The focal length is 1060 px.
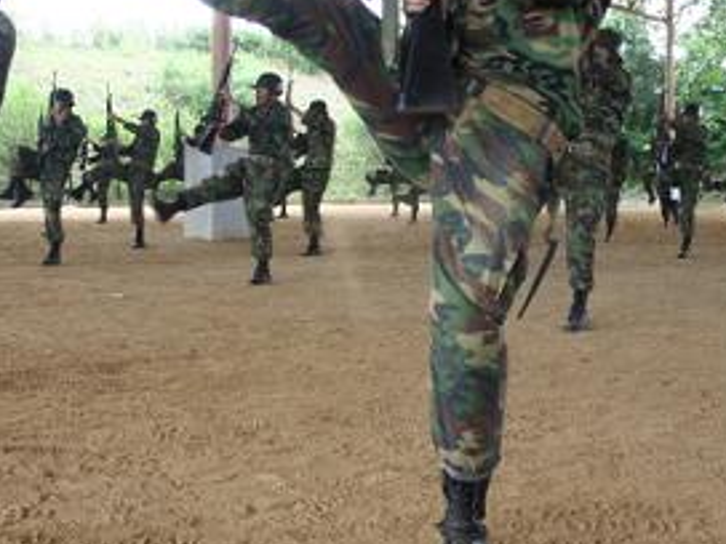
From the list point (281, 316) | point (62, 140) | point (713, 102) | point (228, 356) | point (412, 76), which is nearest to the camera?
point (412, 76)

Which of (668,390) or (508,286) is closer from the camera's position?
(508,286)

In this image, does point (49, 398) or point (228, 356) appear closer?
point (49, 398)

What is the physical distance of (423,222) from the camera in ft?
62.0

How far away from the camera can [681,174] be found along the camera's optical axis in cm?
1378

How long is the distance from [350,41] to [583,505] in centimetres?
158

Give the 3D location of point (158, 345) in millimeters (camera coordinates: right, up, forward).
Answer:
(-1168, -415, 6206)

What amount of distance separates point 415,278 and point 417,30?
758cm

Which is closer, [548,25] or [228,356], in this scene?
[548,25]

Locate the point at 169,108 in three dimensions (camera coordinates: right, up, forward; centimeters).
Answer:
(-526, 450, 2898)

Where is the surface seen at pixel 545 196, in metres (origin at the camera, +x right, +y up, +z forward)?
(0.46, 0.19, 2.65)

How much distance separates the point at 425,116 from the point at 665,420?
2220 mm

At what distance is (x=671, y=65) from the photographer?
25339 millimetres

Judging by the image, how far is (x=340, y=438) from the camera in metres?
4.06

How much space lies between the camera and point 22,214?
69.1 ft

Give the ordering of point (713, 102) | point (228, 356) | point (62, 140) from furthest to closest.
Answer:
point (713, 102)
point (62, 140)
point (228, 356)

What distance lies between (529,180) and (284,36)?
2.38ft

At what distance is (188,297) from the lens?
8458 mm

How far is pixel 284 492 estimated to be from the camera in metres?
3.38

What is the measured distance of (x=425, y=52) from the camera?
2.45m

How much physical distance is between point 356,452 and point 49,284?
611cm

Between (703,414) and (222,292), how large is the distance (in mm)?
5101

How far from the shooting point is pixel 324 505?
3.24 metres
